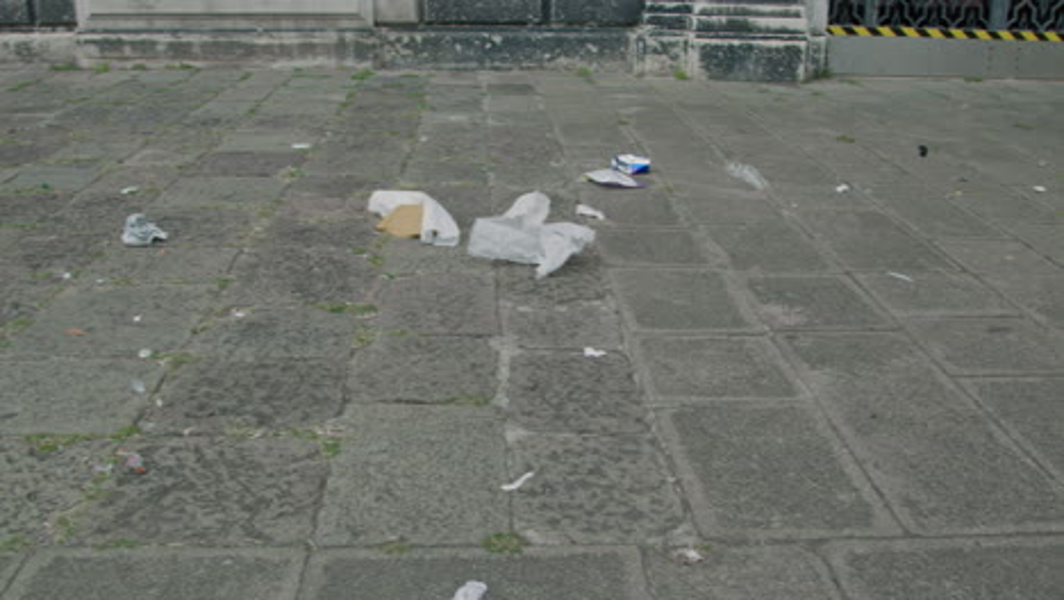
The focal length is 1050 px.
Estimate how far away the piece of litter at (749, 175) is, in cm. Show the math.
Opposite edges: (726, 163), (768, 185)
True span ≈ 27.8 cm
Span in pixels = √((768 − 726)² + (185 − 163)²) = 47 px
Depth = focal length × true span ÷ span in pixels = 1050 × 27.8 ÷ 47 = 621.1 cm
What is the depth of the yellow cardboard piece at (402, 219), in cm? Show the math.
Opposite edges: (377, 223), (422, 223)
True span ≈ 21.6 cm
Span in pixels = 422 − 377 = 45 px
Depth = focal length × true span ÷ span in pixels = 1050 × 21.6 ÷ 45 = 504.0 cm
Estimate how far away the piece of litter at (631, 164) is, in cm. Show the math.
Opposite edges: (611, 160), (650, 168)
True span ≈ 23.5 cm
Span in pixels = √((650 − 611)² + (168 − 160)²) = 40 px
Depth = focal length × true span ÷ span in pixels = 1050 × 23.5 ÷ 40 = 616.9 cm
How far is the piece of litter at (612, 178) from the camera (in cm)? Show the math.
Opposite edges: (583, 176), (640, 182)
True span ≈ 32.2 cm
Span in pixels = √((640 − 583)² + (182 − 176)²) = 57 px
Depth = focal length × true span ÷ span in pixels = 1050 × 32.2 ÷ 57 = 593.2 cm
